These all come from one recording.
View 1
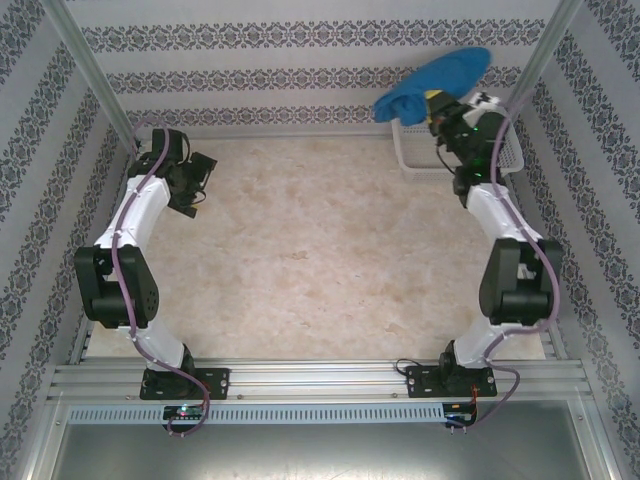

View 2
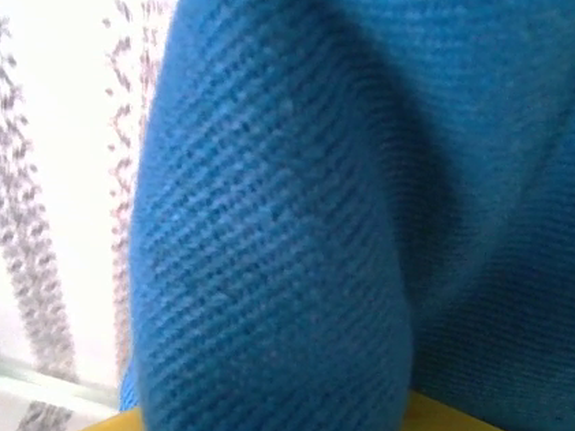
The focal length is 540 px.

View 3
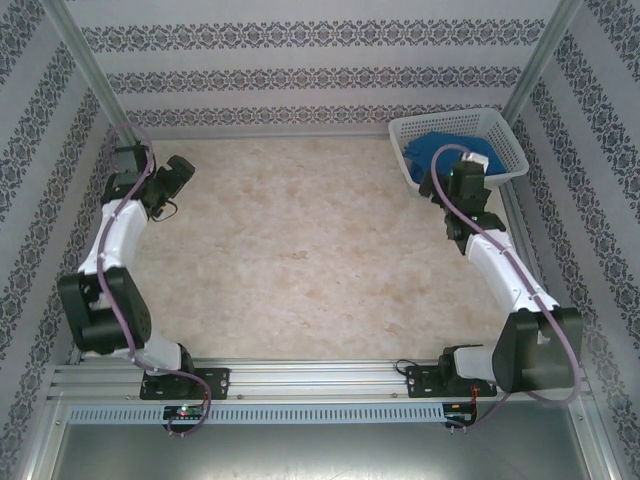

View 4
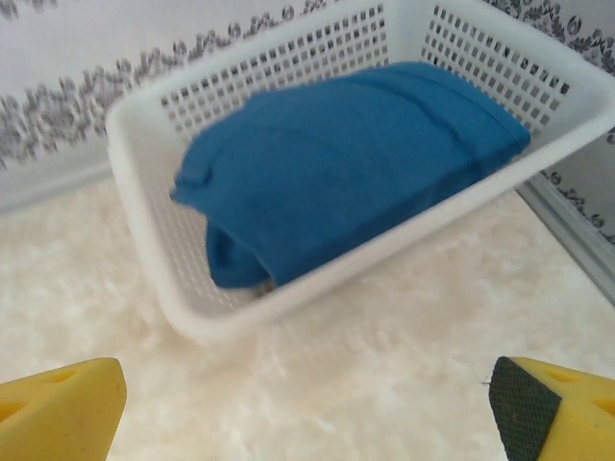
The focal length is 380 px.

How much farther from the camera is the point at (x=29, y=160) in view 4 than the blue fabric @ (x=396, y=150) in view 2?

0.357 m

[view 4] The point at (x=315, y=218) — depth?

0.262 m

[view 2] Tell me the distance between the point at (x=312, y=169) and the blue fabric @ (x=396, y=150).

0.015 m

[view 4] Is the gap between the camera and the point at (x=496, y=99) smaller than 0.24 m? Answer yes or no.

no

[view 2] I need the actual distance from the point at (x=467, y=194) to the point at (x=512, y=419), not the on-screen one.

0.045 m

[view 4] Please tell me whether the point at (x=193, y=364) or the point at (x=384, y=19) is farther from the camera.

the point at (x=384, y=19)

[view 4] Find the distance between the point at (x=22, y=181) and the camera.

0.436 m

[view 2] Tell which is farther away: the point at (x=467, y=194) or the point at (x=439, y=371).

the point at (x=439, y=371)

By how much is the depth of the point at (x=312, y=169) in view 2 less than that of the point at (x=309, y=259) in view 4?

0.205 m

